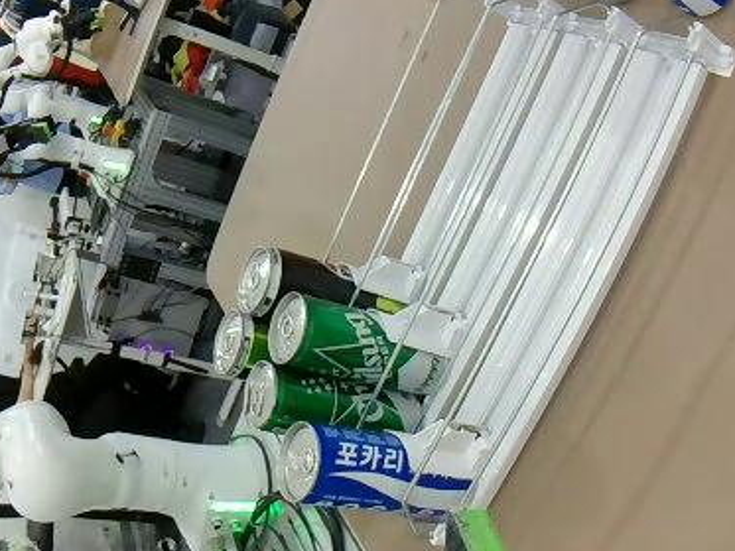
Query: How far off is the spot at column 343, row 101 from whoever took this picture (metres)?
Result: 0.828 m
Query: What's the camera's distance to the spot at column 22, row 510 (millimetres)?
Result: 815 mm
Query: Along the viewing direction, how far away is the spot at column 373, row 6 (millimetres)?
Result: 828 mm
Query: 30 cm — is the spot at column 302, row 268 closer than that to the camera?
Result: no
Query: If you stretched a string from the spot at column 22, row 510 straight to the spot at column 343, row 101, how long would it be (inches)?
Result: 25.8 in
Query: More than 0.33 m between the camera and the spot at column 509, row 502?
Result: yes
